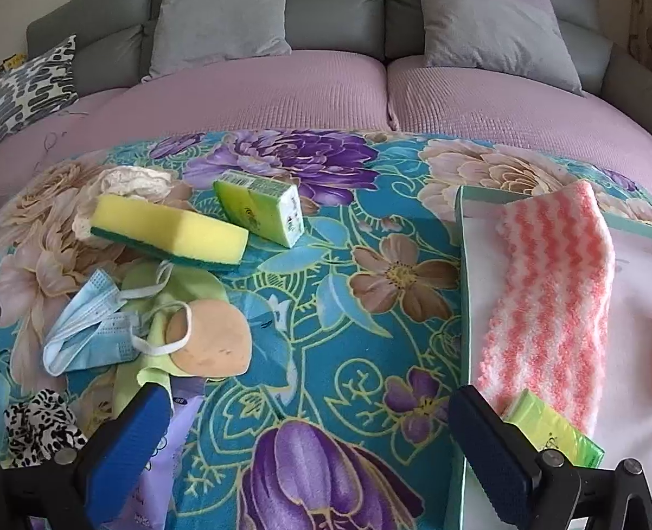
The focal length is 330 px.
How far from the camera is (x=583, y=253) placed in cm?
17.4

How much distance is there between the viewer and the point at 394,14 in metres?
0.73

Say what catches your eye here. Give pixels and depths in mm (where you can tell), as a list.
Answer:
- shallow tray (471,285)
- yellow sponge (170,228): 167 mm
- floral blanket (327,339): 192 mm
- pink striped cloth (553,318): 159 mm
- tissue pack (555,440): 113 mm

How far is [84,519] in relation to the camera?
1.50 inches

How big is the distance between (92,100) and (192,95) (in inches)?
24.01

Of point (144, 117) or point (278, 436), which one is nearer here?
point (278, 436)

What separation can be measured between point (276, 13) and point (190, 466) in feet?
3.01

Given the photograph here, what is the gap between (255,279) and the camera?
0.23 metres

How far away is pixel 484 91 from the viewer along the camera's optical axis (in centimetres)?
48.9

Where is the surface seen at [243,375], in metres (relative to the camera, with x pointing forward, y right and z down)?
(0.179, -0.047, 0.063)

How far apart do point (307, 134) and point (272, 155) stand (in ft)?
0.20

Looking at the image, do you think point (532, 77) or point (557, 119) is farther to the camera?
point (532, 77)

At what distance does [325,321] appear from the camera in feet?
0.66

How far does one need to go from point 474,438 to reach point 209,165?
1.129 feet

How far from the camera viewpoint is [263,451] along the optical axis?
15.1 centimetres

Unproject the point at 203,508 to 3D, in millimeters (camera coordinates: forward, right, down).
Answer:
(128, -61, 123)

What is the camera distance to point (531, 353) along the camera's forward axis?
0.16 meters
